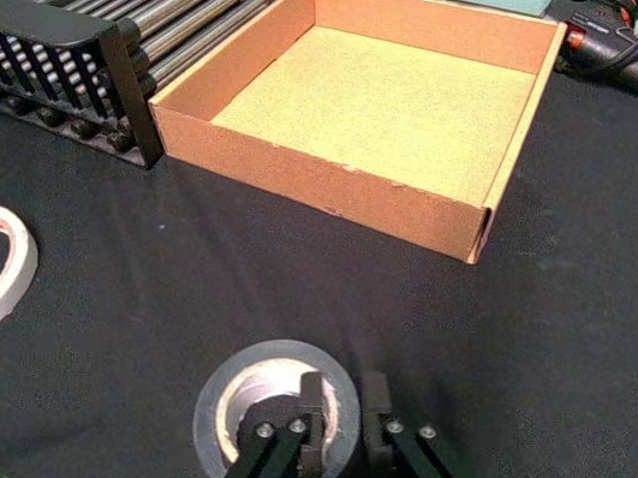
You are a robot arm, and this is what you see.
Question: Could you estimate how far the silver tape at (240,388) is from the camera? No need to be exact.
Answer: approximately 18 cm

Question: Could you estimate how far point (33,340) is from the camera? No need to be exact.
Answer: approximately 22 cm

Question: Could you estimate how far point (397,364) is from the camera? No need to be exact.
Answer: approximately 20 cm

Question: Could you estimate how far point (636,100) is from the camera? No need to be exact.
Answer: approximately 32 cm

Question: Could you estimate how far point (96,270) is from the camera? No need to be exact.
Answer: approximately 24 cm

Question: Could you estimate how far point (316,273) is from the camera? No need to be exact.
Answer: approximately 24 cm

